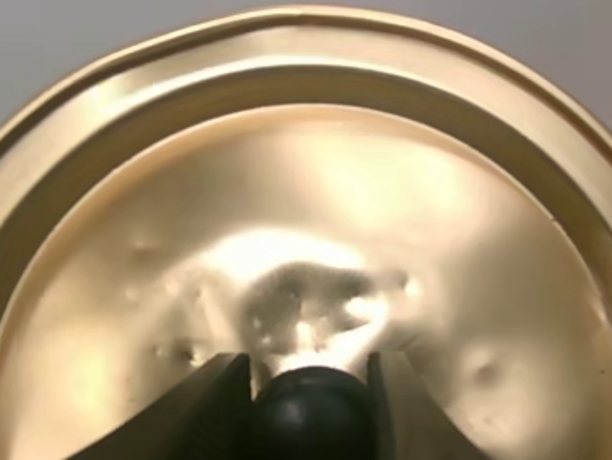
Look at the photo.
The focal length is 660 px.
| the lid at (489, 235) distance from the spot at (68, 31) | 0.227 meters |
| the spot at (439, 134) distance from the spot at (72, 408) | 0.099 meters |
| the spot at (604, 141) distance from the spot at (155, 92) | 0.095 meters |
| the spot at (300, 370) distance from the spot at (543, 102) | 0.073 meters |
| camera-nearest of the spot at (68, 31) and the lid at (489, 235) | the lid at (489, 235) |
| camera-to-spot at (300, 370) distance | 0.123 meters |
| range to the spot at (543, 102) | 0.132 meters |
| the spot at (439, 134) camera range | 0.143 meters |
